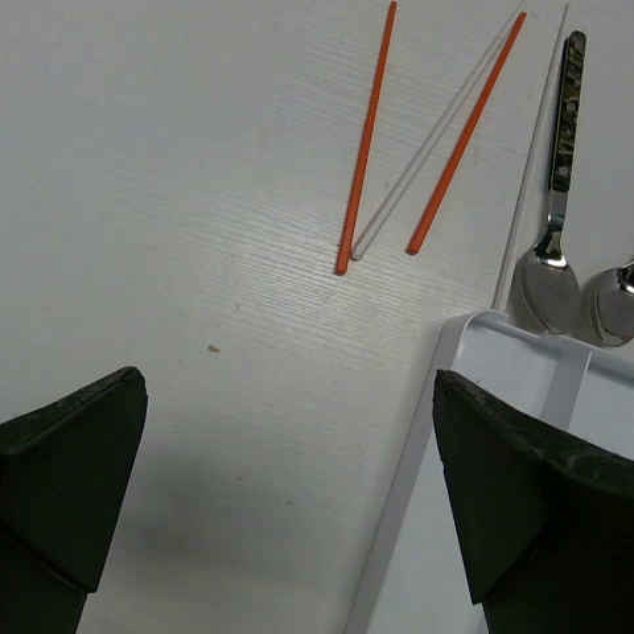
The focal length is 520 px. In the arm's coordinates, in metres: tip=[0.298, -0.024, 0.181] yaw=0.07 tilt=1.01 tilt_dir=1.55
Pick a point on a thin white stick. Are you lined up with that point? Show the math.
Thin white stick: pixel (411, 171)
Where the gripper would land, going straight down: (259, 383)
Gap right in the picture ≈ 0.096 m
Gap up in the picture ≈ 0.137 m
Picture right, in the arm's axes = (cos(yaw), sin(yaw)) = (cos(0.07), sin(0.07)) = (0.998, 0.070)
Picture up, in the arm's axes = (-sin(yaw), cos(yaw)) = (-0.070, 0.998)
Move = gap right × picture right + gap up × picture up = 0.096 × (0.998, 0.070) + 0.137 × (-0.070, 0.998) = (0.086, 0.143) m
New position = tip + move = (0.298, -0.024) + (0.086, 0.143) = (0.384, 0.119) m
Distance to move = √(0.086² + 0.143²) = 0.167 m
Lined up (within 0.02 m)? 0.167 ≥ 0.02, so no
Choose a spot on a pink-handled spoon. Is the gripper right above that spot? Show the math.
Pink-handled spoon: pixel (616, 303)
Where the gripper would land, going straight down: (259, 383)
Gap right in the picture ≈ 0.223 m
Gap up in the picture ≈ 0.051 m
Picture right, in the arm's axes = (cos(yaw), sin(yaw)) = (cos(0.07), sin(0.07)) = (0.998, 0.070)
Picture up, in the arm's axes = (-sin(yaw), cos(yaw)) = (-0.070, 0.998)
Move = gap right × picture right + gap up × picture up = 0.223 × (0.998, 0.070) + 0.051 × (-0.070, 0.998) = (0.219, 0.067) m
New position = tip + move = (0.298, -0.024) + (0.219, 0.067) = (0.517, 0.043) m
Distance to move = √(0.219² + 0.067²) = 0.229 m
Lined up (within 0.02 m)? 0.229 ≥ 0.02, so no
